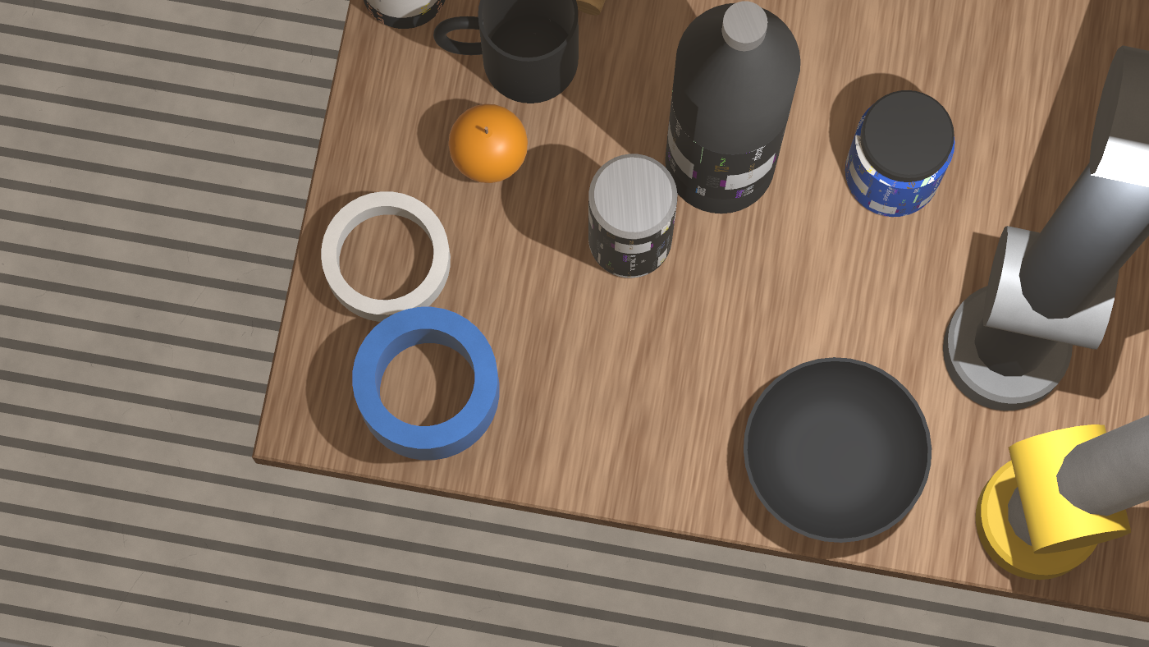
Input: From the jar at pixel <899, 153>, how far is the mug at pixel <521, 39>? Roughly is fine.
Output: 0.3m
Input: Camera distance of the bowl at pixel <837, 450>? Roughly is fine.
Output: 1.9m
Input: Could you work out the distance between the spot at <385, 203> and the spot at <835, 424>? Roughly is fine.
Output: 0.4m
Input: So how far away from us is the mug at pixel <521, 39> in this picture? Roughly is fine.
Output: 2.0m
